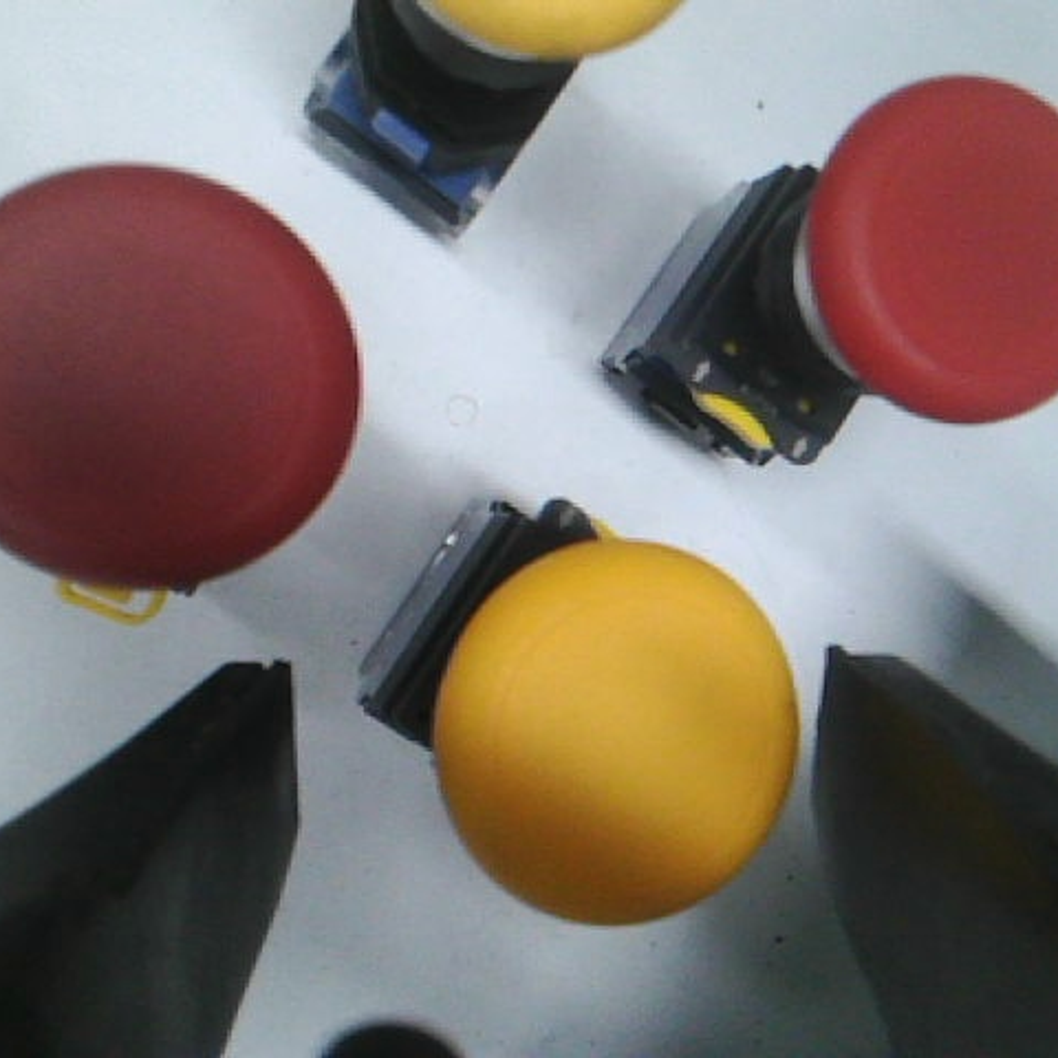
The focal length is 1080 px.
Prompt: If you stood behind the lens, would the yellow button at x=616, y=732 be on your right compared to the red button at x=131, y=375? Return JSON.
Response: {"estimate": "yes"}

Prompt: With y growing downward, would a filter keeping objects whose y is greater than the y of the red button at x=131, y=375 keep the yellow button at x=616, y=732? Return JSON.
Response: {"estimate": "yes"}

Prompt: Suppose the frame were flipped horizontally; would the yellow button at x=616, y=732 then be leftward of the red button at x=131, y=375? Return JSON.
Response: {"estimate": "yes"}

